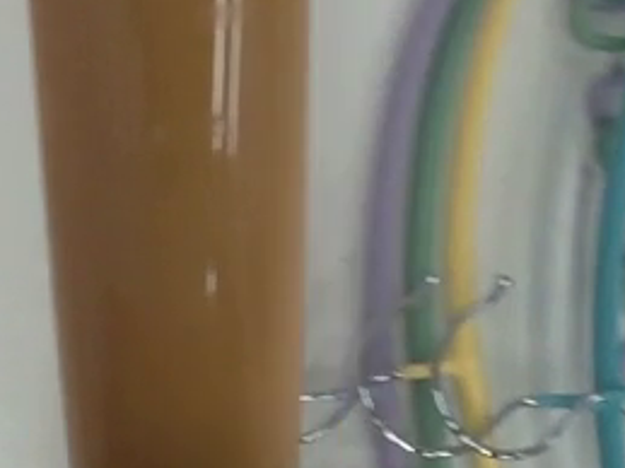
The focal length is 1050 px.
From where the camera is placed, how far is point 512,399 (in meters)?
0.35

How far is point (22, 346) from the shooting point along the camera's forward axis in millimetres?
304

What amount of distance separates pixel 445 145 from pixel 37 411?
152mm

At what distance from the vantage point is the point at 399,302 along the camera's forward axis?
340mm

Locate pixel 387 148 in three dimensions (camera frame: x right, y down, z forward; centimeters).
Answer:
(2.3, -2.7, 35.1)

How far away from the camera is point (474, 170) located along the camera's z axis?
0.34 metres

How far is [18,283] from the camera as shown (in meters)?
0.31

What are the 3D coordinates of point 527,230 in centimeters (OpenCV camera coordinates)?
(7.2, 0.0, 36.3)

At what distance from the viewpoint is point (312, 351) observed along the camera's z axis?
0.33m

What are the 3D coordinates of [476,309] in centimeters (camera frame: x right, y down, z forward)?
(4.9, 2.4, 32.0)

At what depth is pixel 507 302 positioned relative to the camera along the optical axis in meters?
0.35

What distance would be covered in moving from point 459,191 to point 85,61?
11.20 inches

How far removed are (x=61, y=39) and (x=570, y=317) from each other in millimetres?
325

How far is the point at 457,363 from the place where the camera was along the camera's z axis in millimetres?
320

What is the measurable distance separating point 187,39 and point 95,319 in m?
0.02

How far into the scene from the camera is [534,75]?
376mm
